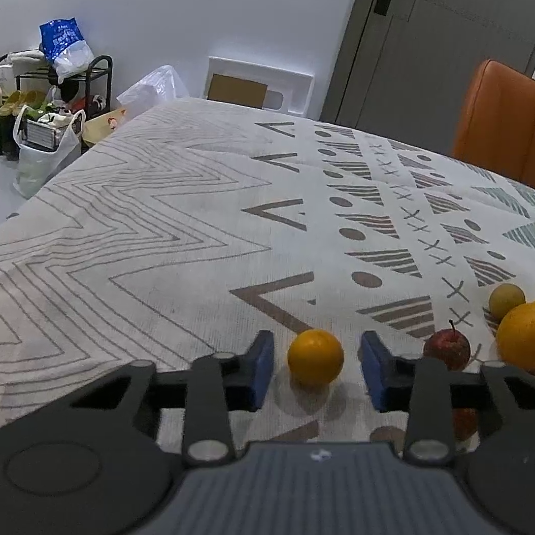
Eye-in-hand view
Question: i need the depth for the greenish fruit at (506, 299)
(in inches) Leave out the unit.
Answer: 8.8

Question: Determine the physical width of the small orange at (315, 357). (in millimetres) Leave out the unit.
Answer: 24

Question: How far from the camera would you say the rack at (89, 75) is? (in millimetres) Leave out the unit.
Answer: 1251

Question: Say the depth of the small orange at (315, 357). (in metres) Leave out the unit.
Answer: 0.152

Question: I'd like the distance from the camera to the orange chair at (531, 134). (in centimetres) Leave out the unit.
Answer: 72.3

